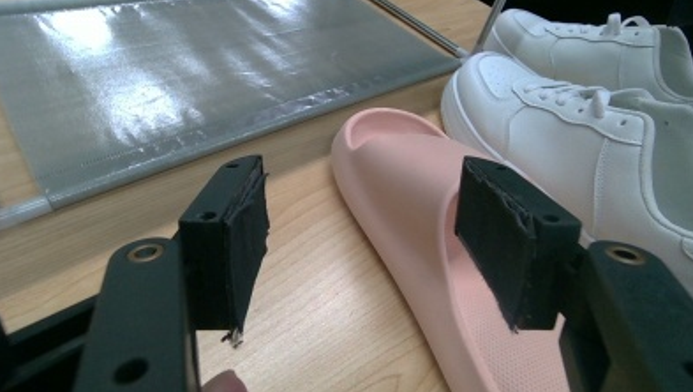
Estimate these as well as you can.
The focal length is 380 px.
> I need to know which of the spot at column 223, row 297 and the spot at column 163, row 225 is farther from the camera.
a) the spot at column 223, row 297
b) the spot at column 163, row 225
b
> I need to know which of the spot at column 281, row 322 and the spot at column 662, row 165 is farther from the camera.
a) the spot at column 662, row 165
b) the spot at column 281, row 322
a
> I need to know which of the spot at column 678, row 172 and the spot at column 37, row 205 is farther from the camera.
a) the spot at column 678, row 172
b) the spot at column 37, row 205
a
